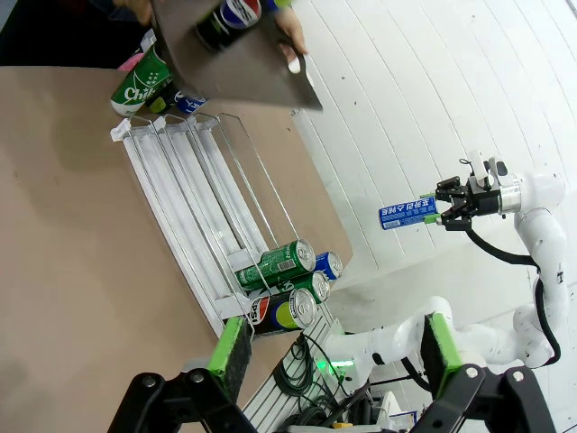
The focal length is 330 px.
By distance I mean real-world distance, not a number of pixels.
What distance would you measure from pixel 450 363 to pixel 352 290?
6.607 ft

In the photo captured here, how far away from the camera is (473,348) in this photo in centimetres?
70.2

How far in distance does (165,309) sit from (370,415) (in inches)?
35.15

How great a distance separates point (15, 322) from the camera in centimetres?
23.8

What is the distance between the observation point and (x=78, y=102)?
388mm

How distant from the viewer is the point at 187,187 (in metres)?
0.521

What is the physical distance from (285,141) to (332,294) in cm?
142.2

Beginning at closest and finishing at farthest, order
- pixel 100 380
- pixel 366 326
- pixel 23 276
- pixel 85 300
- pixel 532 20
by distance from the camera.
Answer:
pixel 23 276, pixel 100 380, pixel 85 300, pixel 532 20, pixel 366 326

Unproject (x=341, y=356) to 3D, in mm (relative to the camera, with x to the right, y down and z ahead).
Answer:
(160, 405, 905)

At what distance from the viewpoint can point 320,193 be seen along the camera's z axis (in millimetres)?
1003

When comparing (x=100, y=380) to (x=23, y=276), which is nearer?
(x=23, y=276)

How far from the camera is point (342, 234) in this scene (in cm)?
103.3

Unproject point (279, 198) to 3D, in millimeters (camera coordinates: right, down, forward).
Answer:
(-20, -50, 768)

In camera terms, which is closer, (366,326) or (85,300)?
(85,300)

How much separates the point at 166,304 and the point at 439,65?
1730 millimetres

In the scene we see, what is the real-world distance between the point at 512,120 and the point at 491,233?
62.5 cm

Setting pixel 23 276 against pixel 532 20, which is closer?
pixel 23 276

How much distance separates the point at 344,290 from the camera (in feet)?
6.744

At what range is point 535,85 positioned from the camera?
1276 millimetres

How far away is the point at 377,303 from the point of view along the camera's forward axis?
6.452 feet

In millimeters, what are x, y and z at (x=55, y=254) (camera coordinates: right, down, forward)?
(-264, 40, 305)

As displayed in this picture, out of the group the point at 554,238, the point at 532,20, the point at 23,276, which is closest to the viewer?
the point at 23,276

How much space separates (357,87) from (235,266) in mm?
1518
